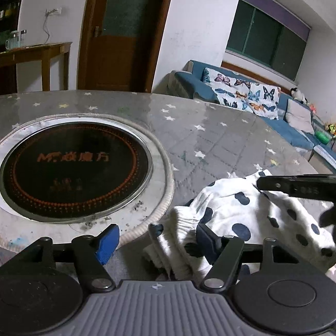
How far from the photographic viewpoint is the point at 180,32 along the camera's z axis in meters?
1.75

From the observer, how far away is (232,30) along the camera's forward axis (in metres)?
2.32

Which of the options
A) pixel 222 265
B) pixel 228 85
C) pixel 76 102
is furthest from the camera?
pixel 228 85

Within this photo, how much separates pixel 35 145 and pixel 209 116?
1.386ft

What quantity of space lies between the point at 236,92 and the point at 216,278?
227.5cm

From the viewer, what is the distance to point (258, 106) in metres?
2.08

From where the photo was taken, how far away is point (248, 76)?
7.851 ft

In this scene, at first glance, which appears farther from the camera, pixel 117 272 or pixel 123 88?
pixel 123 88

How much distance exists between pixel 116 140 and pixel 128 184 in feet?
0.36

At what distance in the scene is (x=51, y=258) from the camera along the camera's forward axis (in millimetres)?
66

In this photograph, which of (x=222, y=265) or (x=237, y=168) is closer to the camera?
(x=222, y=265)

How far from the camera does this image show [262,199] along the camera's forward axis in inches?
8.40

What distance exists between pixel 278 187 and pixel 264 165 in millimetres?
184

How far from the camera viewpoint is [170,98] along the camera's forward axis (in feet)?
1.83

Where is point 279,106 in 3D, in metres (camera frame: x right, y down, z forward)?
(1.575, -0.898, 2.297)

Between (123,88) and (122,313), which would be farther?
(123,88)

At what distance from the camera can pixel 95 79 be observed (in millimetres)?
2059

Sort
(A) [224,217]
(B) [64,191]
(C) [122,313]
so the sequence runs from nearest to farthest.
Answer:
(C) [122,313] < (A) [224,217] < (B) [64,191]

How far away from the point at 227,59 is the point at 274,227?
2.77 m

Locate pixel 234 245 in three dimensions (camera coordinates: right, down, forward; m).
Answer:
(0.035, 0.040, 0.091)

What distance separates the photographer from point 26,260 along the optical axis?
0.06 m

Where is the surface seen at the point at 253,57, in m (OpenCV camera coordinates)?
(1.464, -1.890, 2.644)

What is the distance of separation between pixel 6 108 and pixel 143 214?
45.6 cm
